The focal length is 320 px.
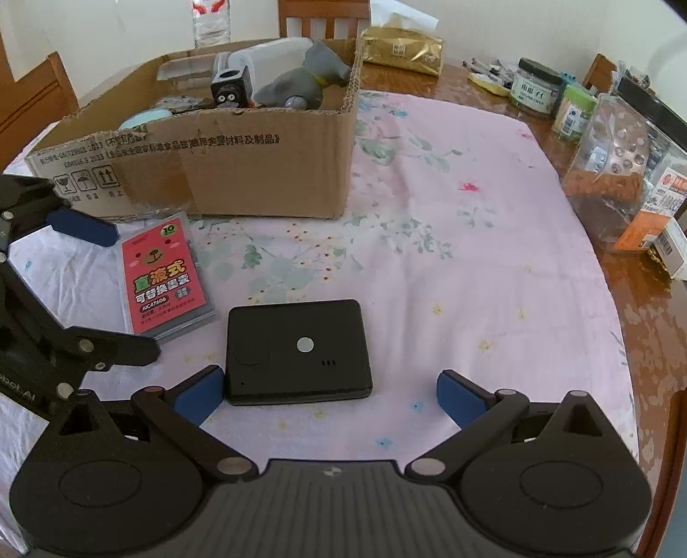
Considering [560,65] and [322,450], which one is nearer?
[322,450]

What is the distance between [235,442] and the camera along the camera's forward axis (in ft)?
0.42

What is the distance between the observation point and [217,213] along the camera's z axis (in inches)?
7.91

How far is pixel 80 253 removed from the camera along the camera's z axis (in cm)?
18.7

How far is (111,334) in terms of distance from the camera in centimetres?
11.9

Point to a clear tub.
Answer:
[625,169]

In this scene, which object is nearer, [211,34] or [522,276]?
[522,276]

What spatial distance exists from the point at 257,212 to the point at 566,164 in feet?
1.13

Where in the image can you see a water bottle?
(211, 15)

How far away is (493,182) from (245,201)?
0.660 ft

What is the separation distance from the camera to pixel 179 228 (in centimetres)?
18.9

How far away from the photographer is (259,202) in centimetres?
19.3

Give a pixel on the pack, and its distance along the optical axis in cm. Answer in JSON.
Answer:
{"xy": [167, 279], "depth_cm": 16.6}

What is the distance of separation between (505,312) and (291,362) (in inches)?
4.87

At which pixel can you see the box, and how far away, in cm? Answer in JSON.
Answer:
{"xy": [237, 151], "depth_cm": 16.4}

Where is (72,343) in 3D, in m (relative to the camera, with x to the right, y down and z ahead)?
(-0.106, 0.024, 0.094)

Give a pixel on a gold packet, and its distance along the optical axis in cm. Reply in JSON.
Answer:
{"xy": [399, 49], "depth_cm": 40.8}

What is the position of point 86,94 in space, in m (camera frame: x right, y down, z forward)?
(-0.532, -0.399, 0.445)

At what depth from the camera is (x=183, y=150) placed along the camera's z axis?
0.16 metres

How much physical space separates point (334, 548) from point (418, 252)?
0.18m

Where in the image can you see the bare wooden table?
[642,301]

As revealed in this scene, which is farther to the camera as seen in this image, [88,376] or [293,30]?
[293,30]

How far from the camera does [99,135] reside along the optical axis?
146mm
